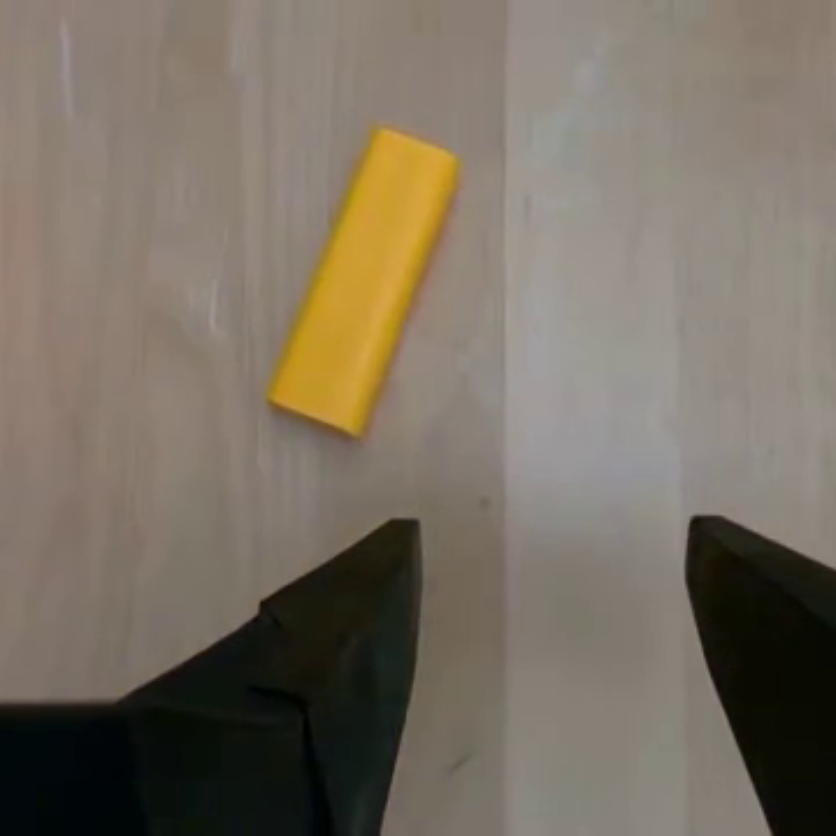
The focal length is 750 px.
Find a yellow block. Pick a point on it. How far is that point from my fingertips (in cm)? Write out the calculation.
Where the fingertips would meet: pixel (561, 550), depth ≈ 10.9 cm
Yellow block: pixel (347, 335), depth ≈ 18.2 cm
Forward = object depth - fingertip depth = 18.2 - 10.9 = 7.3 cm
Right of the fingertips ≈ -4.5 cm
Down from the fingertips ≈ -3.9 cm
Straight-line distance = sqrt(forward^2 + right^2 + down^2) = sqrt(7.3^2 + (-4.5)^2 + (-3.9)^2) = 9.4 cm
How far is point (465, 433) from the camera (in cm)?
19.5
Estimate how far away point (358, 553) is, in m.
0.09
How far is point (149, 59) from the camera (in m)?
0.20
